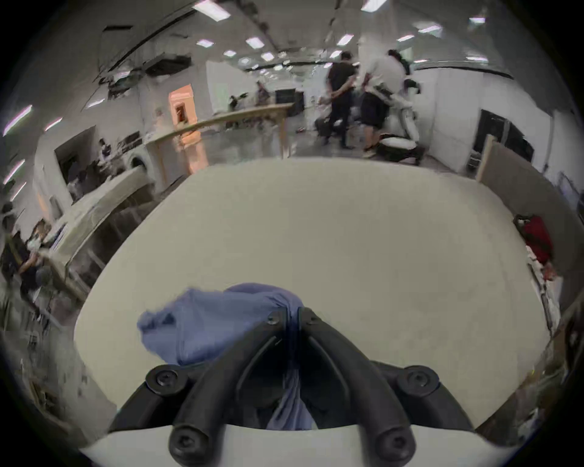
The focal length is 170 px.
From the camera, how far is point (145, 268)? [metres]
0.405 metres
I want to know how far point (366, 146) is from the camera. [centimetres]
206.5 centimetres
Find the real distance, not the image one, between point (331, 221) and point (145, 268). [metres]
0.591 metres
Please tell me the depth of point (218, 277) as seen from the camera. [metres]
0.373 metres
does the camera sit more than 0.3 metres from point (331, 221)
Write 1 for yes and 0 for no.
1
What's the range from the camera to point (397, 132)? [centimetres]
211.4 centimetres
